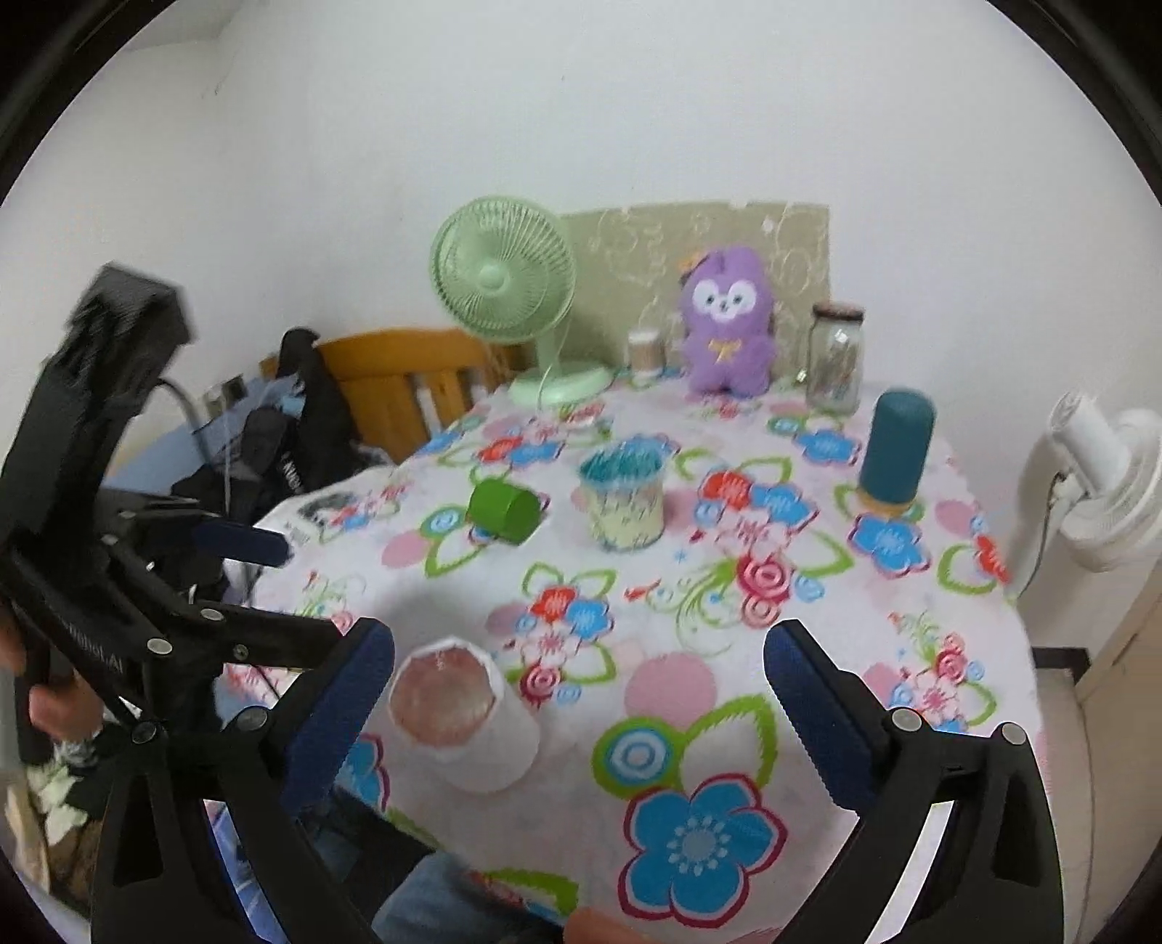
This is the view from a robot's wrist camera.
### If an editor dragged the two together until they overlapped, respecting occlusion by depth, which of the purple plush toy @ <728, 327> or the striped cup @ <622, 500> would stay fully visible?
the striped cup

### Suppose someone stood far beyond both objects, looking straight back toward the camera. Which would be nearer to them, the teal bottle @ <897, 453> or the green fan @ <504, 284>?
the green fan

### Would the teal bottle @ <897, 453> be left of centre in a horizontally flipped copy of this image?
yes

### If a robot used the green cup @ <502, 508>'s position as its estimate of where the teal bottle @ <897, 453> is, which way would that estimate be off in the image, right or left?
left

### Picture this frame reflected across its vertical center line. On which side of the green fan @ <504, 284>, left or right, does the purple plush toy @ <728, 327> land?
left

### If a depth map placed the green fan @ <504, 284> at the distance where the striped cup @ <622, 500> really is, would the mapped distance for the green fan @ <504, 284> be too low or too high?
too low

